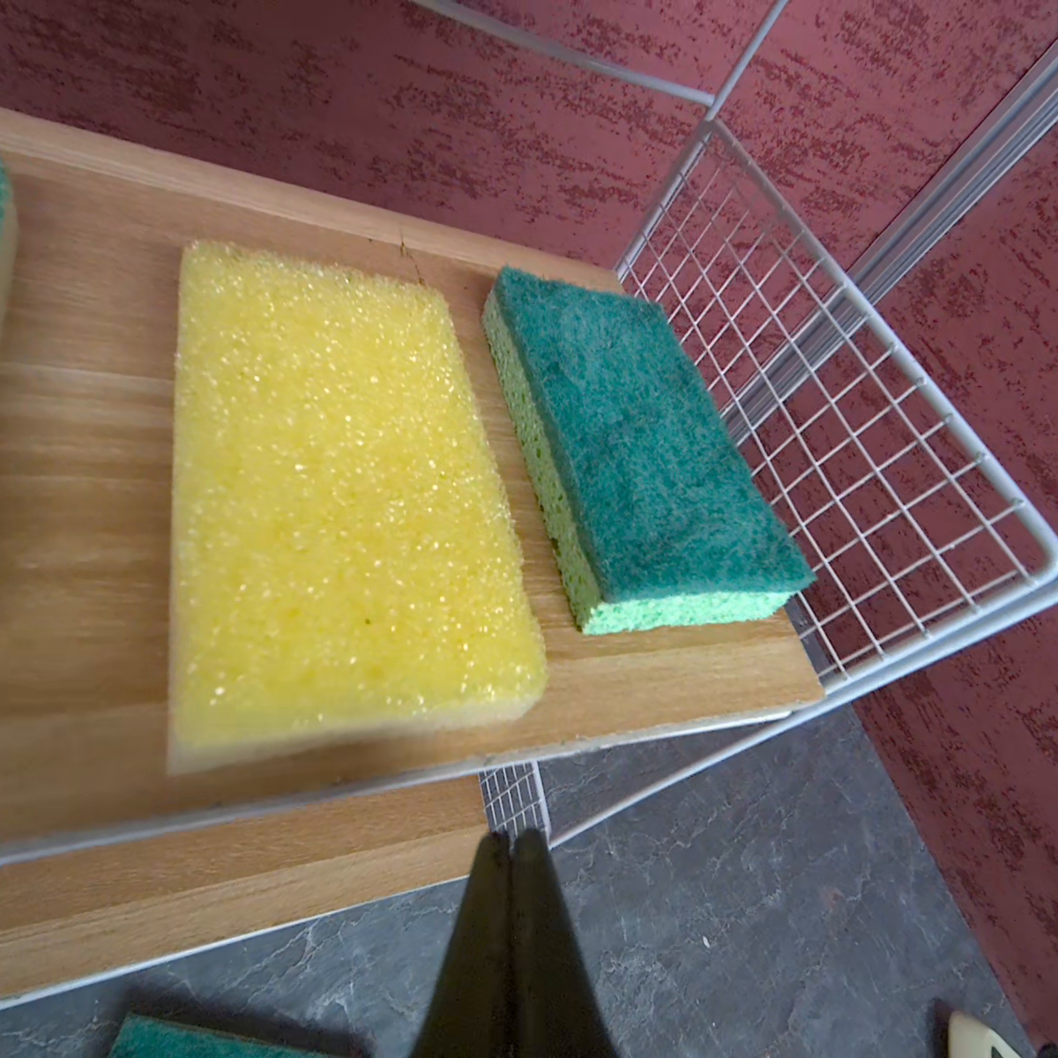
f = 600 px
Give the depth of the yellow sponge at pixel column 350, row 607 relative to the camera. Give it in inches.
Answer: It's roughly 5 in from the lens.
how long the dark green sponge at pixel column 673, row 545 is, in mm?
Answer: Best guess, 115 mm.
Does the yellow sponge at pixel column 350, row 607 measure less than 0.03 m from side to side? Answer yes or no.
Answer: No.
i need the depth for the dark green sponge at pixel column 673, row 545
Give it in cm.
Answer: 16 cm from the camera.
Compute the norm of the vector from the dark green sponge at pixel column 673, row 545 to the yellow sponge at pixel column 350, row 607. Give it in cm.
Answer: They're about 8 cm apart.
